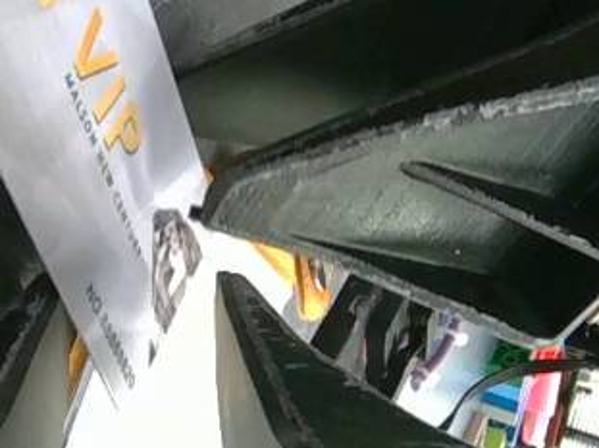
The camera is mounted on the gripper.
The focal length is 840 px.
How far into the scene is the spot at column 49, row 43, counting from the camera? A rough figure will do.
12 cm

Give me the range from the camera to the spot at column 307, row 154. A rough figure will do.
14 cm

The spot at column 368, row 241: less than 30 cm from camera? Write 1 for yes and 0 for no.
1

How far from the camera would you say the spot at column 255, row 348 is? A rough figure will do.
10 cm

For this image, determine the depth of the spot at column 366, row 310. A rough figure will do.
37 cm

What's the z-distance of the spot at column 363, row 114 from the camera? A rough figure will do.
15 cm

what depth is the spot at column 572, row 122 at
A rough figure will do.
16 cm

